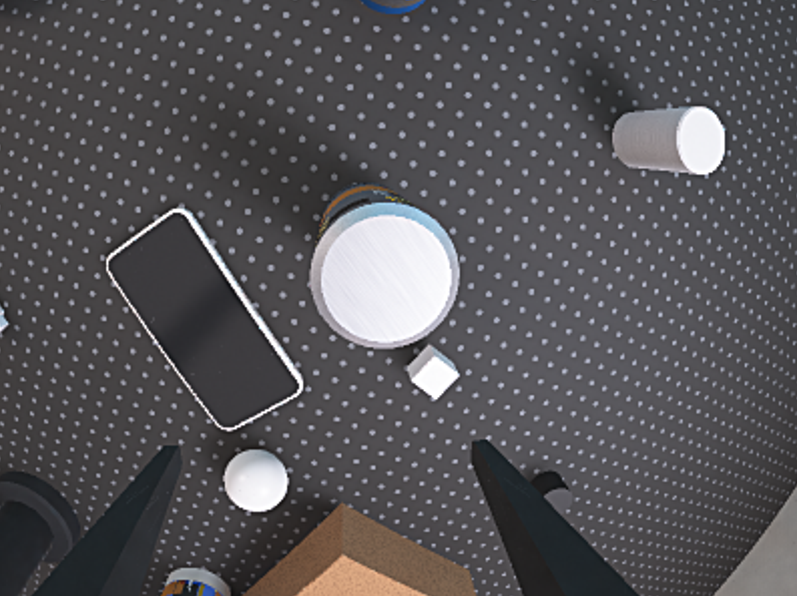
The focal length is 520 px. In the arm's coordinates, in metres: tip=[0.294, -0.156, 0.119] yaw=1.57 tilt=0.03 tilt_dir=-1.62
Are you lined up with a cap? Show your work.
Cap: at (553, 490)
Where the gripper would land: (333, 267)
Offset right in the image ~ 0.156 m
Offset up in the image ~ -0.158 m
Image right, in the arm's axes = (cos(yaw), sin(yaw)) = (cos(1.57), sin(1.57)) = (0.001, 1.000)
Image up, in the arm's axes = (-sin(yaw), cos(yaw)) = (-1.000, 0.001)
Move = offset right * image right + offset up * image up = 0.156 * (0.001, 1.000) + (-0.158) * (-1.000, 0.001) = (0.158, 0.156) m
New position = tip + move = (0.294, -0.156) + (0.158, 0.156) = (0.452, 0.000) m
Distance to move = sqrt(0.158**2 + 0.156**2) = 0.222 m
Lined up (within 0.02 m)? 0.222 >= 0.02, so no
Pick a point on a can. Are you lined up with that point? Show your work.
Can: at (382, 267)
Where the gripper would land: (333, 267)
Offset right in the image ~ 0.018 m
Offset up in the image ~ 0.030 m
Image right, in the arm's axes = (cos(yaw), sin(yaw)) = (cos(1.57), sin(1.57)) = (0.001, 1.000)
Image up, in the arm's axes = (-sin(yaw), cos(yaw)) = (-1.000, 0.001)
Move = offset right * image right + offset up * image up = 0.018 * (0.001, 1.000) + 0.030 * (-1.000, 0.001) = (-0.030, 0.018) m
New position = tip + move = (0.294, -0.156) + (-0.030, 0.018) = (0.264, -0.138) m
Distance to move = sqrt((-0.030)**2 + 0.018**2) = 0.035 m
Lined up (within 0.02 m)? 0.035 >= 0.02, so no
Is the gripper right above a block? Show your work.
Block: at (432, 372)
Where the gripper would land: (333, 267)
Offset right in the image ~ 0.060 m
Offset up in the image ~ -0.060 m
Image right, in the arm's axes = (cos(yaw), sin(yaw)) = (cos(1.57), sin(1.57)) = (0.001, 1.000)
Image up, in the arm's axes = (-sin(yaw), cos(yaw)) = (-1.000, 0.001)
Move = offset right * image right + offset up * image up = 0.060 * (0.001, 1.000) + (-0.060) * (-1.000, 0.001) = (0.060, 0.060) m
New position = tip + move = (0.294, -0.156) + (0.060, 0.060) = (0.354, -0.096) m
Distance to move = sqrt(0.060**2 + 0.060**2) = 0.085 m
Lined up (within 0.02 m)? 0.085 >= 0.02, so no
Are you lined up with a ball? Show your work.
Ball: at (255, 480)
Where the gripper would land: (333, 267)
Offset right in the image ~ -0.049 m
Offset up in the image ~ -0.128 m
Image right, in the arm's axes = (cos(yaw), sin(yaw)) = (cos(1.57), sin(1.57)) = (0.001, 1.000)
Image up, in the arm's axes = (-sin(yaw), cos(yaw)) = (-1.000, 0.001)
Move = offset right * image right + offset up * image up = -0.049 * (0.001, 1.000) + (-0.128) * (-1.000, 0.001) = (0.128, -0.049) m
New position = tip + move = (0.294, -0.156) + (0.128, -0.049) = (0.422, -0.205) m
Distance to move = sqrt(0.128**2 + (-0.049)**2) = 0.137 m
Lined up (within 0.02 m)? 0.137 >= 0.02, so no
